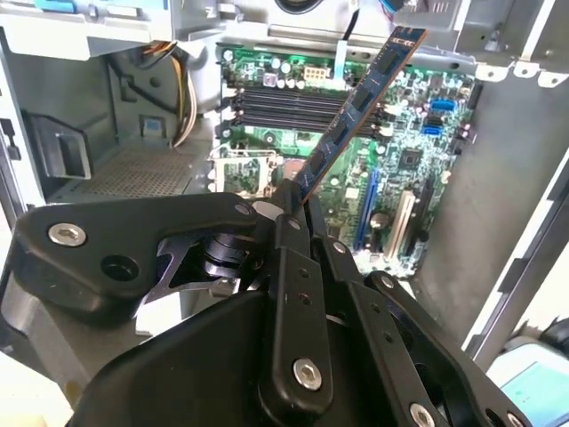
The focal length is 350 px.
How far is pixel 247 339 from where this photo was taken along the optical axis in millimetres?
73

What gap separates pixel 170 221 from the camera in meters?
0.09

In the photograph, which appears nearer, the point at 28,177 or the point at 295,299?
the point at 295,299

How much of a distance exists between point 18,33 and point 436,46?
0.23 m

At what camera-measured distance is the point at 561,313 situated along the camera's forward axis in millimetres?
493

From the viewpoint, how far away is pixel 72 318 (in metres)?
0.07

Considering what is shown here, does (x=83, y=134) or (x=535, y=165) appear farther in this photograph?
(x=535, y=165)

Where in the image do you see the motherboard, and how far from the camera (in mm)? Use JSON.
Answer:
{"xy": [419, 134], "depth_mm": 352}

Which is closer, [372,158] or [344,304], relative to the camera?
[344,304]

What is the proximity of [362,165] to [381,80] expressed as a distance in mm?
241

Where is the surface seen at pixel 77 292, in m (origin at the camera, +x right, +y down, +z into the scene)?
(-0.037, 0.014, 0.063)

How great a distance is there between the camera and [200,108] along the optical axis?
0.35 metres

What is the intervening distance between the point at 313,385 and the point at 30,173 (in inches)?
8.75

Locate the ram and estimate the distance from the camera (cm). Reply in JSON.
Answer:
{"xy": [364, 99], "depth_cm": 13.6}

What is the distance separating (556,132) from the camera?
0.24 m

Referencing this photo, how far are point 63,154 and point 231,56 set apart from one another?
0.17 meters

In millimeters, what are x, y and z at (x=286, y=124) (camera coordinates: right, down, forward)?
(3, -85, 342)

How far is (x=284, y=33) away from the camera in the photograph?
1.047 feet

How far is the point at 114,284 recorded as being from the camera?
0.214ft
